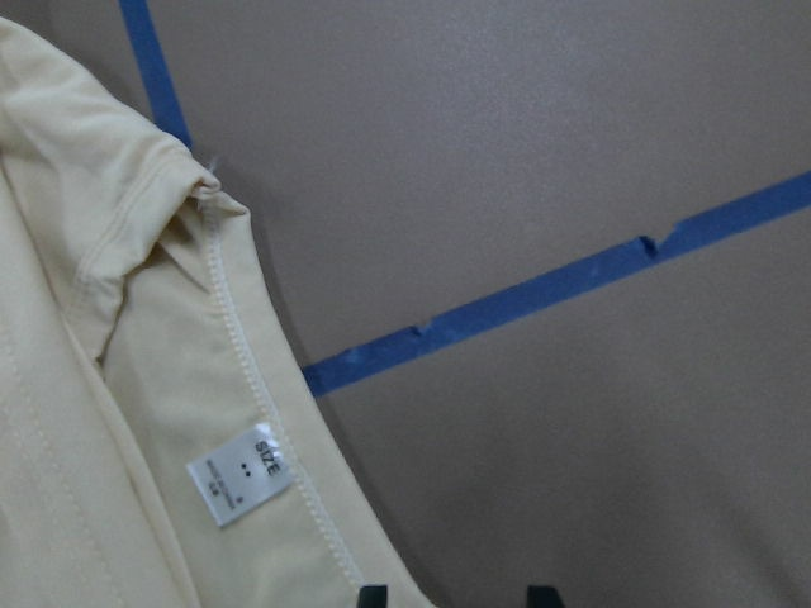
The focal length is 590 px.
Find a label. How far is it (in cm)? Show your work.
Location: (237, 475)
Endpoints: (203, 496), (280, 452)
Span in the image = sqrt((280 - 203)^2 + (496 - 452)^2) = 89 px
True span: about 2.7 cm
Distance = focal length * true span / span in the image = 590 * 2.7 / 89 = 17.9 cm
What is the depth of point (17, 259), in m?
0.192
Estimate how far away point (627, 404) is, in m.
0.169
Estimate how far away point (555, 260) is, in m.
0.180
